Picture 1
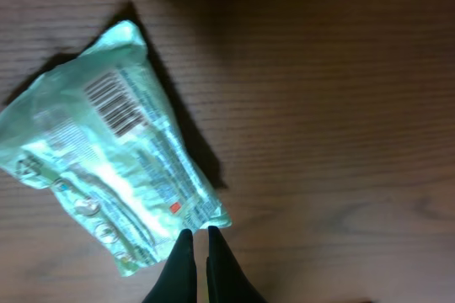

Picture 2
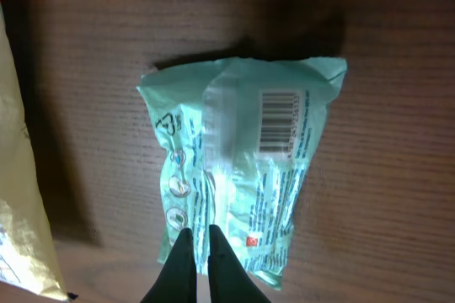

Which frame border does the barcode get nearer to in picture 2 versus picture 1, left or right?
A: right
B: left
A
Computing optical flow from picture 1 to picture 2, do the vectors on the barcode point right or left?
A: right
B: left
A
